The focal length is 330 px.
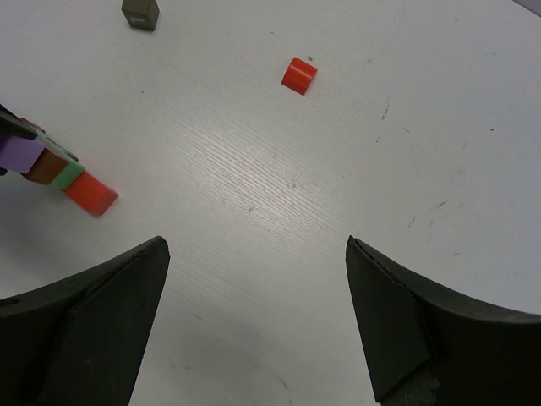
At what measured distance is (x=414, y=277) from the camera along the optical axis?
99 millimetres

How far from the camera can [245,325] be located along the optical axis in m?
0.358

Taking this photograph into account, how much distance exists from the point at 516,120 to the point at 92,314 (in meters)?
0.499

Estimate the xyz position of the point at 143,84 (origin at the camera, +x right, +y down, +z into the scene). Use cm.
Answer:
(-14.8, -14.3, 38.1)

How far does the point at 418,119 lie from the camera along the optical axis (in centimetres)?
40.0

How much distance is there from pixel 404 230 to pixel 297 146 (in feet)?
0.516

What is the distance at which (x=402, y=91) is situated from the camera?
403 mm

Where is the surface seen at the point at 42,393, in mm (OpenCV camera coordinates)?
(-49, 40, 71)

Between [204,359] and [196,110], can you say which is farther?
[196,110]

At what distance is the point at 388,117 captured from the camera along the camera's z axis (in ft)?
1.304

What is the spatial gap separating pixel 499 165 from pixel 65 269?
51.5 cm

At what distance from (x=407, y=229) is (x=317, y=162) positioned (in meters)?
0.130

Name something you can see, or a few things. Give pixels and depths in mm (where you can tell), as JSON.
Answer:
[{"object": "dark grey block", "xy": [139, 10]}, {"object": "green block", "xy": [72, 175], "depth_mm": 325}]

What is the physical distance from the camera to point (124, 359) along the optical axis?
0.105m

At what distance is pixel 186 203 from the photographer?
36.9 cm

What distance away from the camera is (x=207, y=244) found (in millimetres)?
365

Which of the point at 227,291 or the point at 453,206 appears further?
the point at 453,206

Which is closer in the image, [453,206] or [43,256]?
[43,256]
